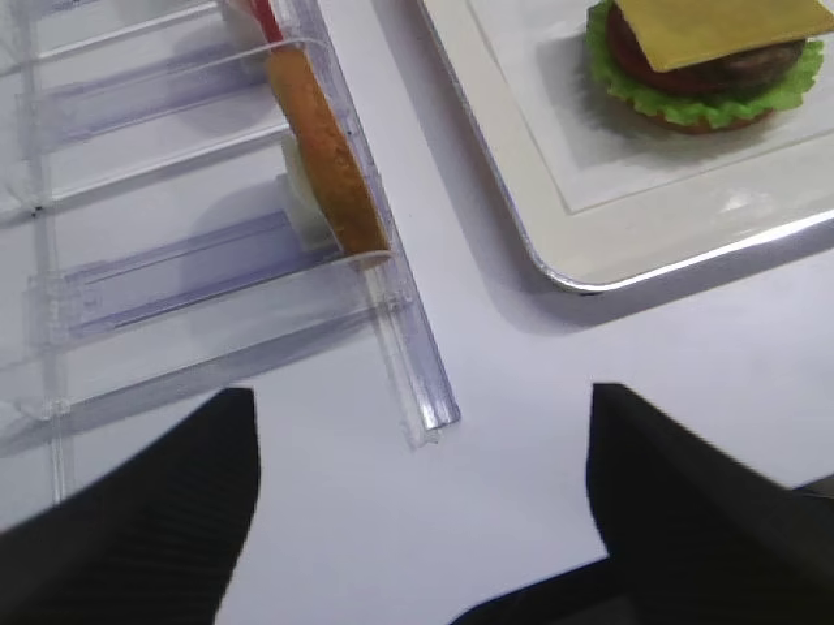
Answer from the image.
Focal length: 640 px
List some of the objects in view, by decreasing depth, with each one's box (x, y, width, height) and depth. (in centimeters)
- white paper sheet: [470, 0, 364, 214]; 33.5 cm
- white tray: [422, 0, 412, 293]; 32.3 cm
- red tomato slice: [607, 5, 120, 91]; 32.0 cm
- green lettuce: [586, 0, 238, 129]; 30.9 cm
- burger: [586, 0, 248, 134]; 30.6 cm
- yellow cheese slice: [616, 0, 218, 72]; 30.1 cm

